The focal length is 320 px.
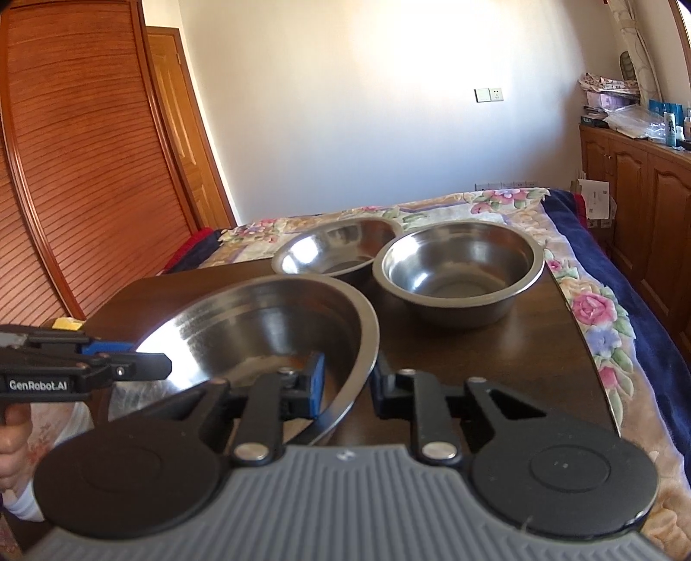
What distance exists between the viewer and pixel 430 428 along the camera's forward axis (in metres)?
0.063

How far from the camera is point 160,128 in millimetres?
1074

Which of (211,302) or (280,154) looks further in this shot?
(280,154)

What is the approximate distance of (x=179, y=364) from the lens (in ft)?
0.557

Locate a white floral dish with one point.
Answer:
(52, 427)

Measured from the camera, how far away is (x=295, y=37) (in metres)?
1.590

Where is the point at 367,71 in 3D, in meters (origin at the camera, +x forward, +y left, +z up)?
(1.635, -0.107, 1.292)

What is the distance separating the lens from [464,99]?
5.181 feet

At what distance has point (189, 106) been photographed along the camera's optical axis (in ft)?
6.104

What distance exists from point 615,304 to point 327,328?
679mm

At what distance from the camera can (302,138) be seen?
6.443 feet

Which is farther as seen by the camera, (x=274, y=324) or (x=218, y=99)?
(x=218, y=99)

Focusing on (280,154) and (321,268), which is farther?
(280,154)

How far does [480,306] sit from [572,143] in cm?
205.9

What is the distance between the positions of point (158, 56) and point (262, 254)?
1808 mm

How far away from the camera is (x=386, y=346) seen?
8.80 inches

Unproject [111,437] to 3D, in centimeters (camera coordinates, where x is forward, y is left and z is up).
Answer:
(5.0, 5.4, -3.5)

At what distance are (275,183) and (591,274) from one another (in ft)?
6.736
